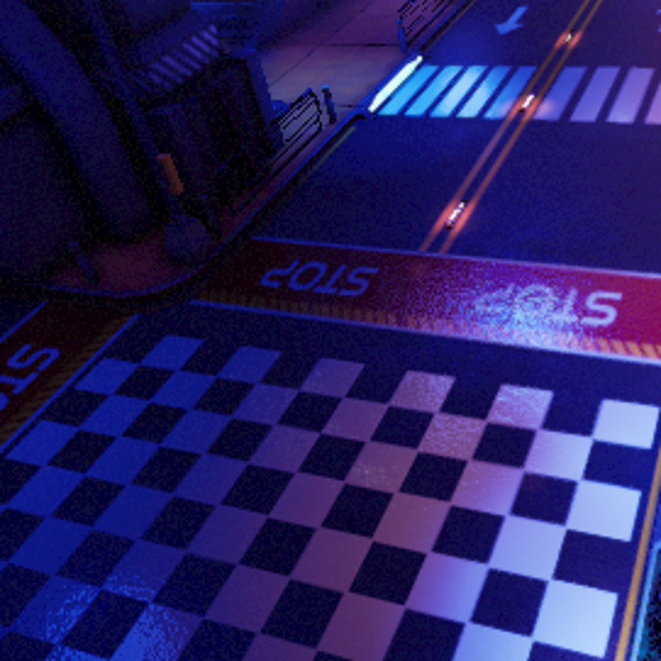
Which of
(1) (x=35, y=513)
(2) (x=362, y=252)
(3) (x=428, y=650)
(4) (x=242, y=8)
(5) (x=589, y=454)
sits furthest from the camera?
(4) (x=242, y=8)

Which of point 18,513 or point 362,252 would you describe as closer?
point 18,513

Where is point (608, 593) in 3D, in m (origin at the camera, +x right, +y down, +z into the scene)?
(3.76, 3.55, 9.90)

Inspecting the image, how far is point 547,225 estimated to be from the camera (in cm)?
1719

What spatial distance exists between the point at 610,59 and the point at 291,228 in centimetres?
1220

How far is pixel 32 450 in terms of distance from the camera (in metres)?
15.1

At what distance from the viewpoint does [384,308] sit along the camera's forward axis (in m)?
16.1

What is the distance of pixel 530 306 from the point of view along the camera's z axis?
49.5 ft

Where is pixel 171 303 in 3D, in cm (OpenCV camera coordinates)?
(-328, -56, 1801)

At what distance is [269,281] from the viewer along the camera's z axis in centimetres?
1786

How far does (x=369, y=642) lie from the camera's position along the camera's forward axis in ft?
33.9

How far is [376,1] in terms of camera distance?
32.3m

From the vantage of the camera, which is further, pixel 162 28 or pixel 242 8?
pixel 242 8

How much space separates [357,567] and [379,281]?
7.21 meters

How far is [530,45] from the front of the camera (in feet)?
85.3

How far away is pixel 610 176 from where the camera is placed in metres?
18.3

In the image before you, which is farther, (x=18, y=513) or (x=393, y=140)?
(x=393, y=140)

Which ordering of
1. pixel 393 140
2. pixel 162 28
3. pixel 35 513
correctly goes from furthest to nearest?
pixel 393 140 > pixel 162 28 > pixel 35 513

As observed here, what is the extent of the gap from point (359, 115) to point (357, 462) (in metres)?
13.8

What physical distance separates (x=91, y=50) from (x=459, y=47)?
42.1 feet

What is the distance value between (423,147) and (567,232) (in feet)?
20.1

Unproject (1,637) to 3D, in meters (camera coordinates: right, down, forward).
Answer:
(-4.55, 4.41, 11.99)

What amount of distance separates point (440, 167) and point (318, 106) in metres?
4.55
